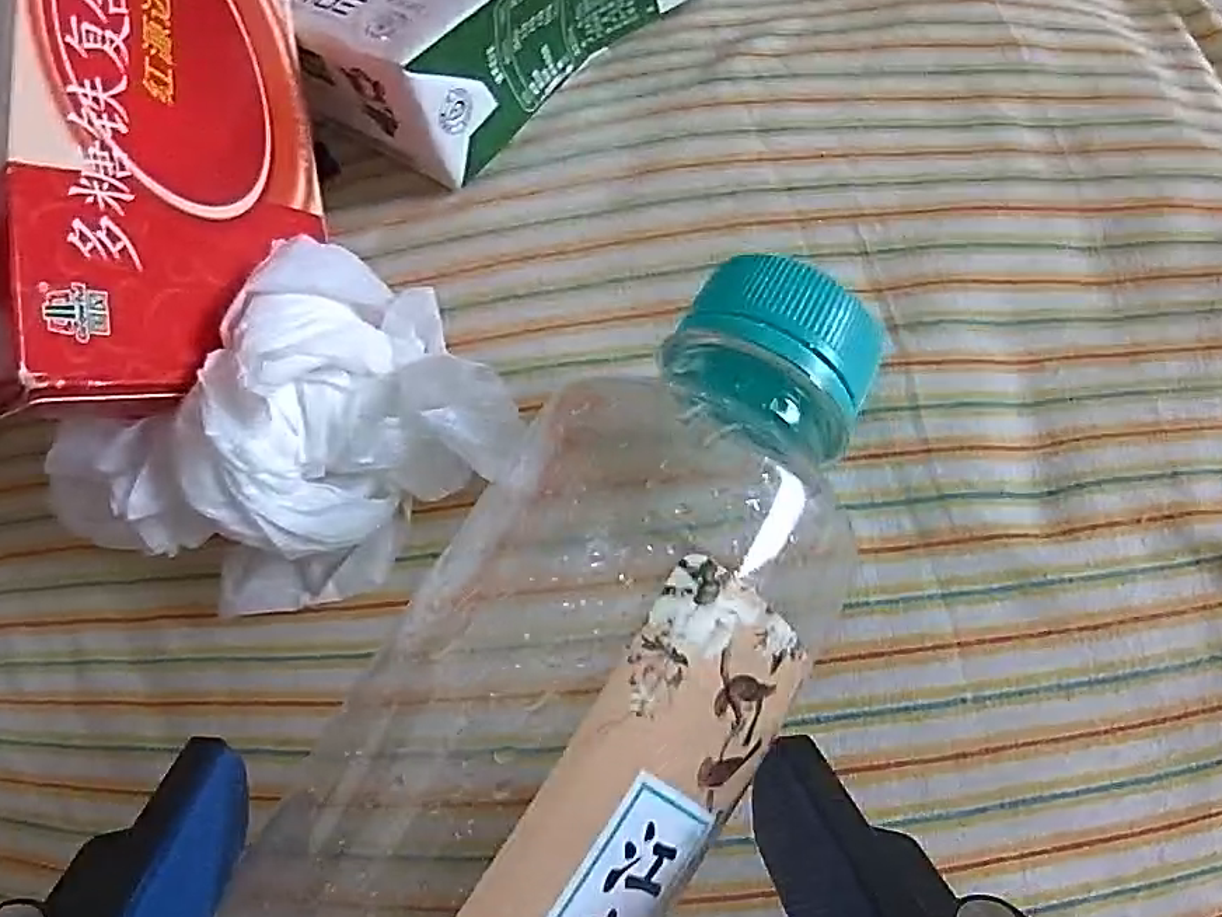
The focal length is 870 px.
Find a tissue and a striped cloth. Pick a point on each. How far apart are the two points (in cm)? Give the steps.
Tissue: at (335, 410), depth ≈ 13.7 cm
Striped cloth: at (1152, 663), depth ≈ 11.7 cm
Offset in the image plane ≈ 14.6 cm
Depth offset = 13.7 - 11.7 = 2.0 cm
Straight-line distance = √(offset in the image plane² + depth offset²) = √(14.6² + 2.0²) = 14.7 cm
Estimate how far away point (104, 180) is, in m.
0.123
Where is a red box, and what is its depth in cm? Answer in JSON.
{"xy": [140, 150], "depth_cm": 12.9}
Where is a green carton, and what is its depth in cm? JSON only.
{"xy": [436, 24], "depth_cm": 15.6}
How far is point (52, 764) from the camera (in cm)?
16.4
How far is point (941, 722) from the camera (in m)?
0.126
